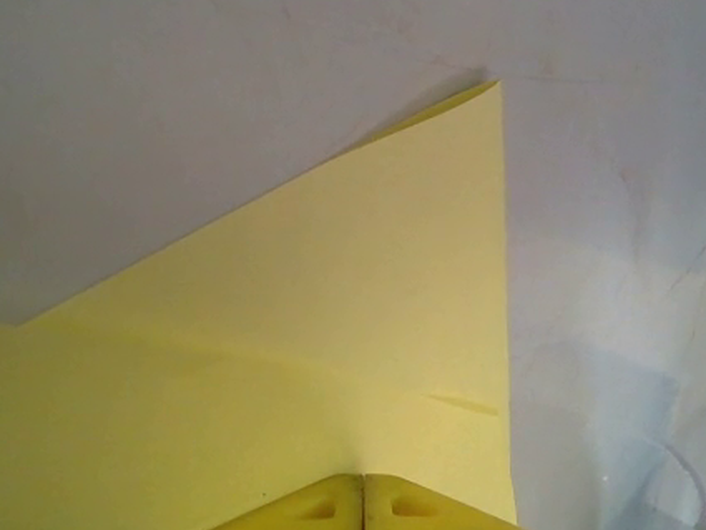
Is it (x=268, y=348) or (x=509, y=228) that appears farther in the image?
(x=509, y=228)

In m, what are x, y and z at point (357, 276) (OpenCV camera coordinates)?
(0.001, 0.001, 0.080)

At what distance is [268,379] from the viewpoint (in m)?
0.07

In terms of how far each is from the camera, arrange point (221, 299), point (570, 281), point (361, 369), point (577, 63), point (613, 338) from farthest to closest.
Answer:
point (613, 338) > point (570, 281) > point (577, 63) > point (361, 369) > point (221, 299)

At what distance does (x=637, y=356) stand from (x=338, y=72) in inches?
5.46

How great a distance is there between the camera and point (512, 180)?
10.0 cm

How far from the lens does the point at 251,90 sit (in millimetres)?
62

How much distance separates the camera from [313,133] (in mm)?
69

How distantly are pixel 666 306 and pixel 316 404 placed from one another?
139mm

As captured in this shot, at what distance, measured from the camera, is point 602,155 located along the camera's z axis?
4.84 inches

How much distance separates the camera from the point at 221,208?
62 millimetres

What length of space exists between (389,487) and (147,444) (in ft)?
0.11

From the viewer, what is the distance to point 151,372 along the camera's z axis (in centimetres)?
6.2

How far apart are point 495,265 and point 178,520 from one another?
60 millimetres

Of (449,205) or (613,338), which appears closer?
(449,205)

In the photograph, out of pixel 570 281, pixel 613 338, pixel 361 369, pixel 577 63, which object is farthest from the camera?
pixel 613 338

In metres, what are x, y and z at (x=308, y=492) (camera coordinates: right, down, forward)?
(-0.006, 0.029, 0.084)

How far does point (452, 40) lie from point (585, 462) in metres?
0.13

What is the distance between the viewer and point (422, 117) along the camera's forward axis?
8.1cm

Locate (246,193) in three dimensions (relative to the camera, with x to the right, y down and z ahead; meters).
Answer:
(-0.010, -0.007, 0.064)

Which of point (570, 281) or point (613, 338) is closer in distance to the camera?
point (570, 281)

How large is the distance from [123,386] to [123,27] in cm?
3.1

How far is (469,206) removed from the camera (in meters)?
0.09
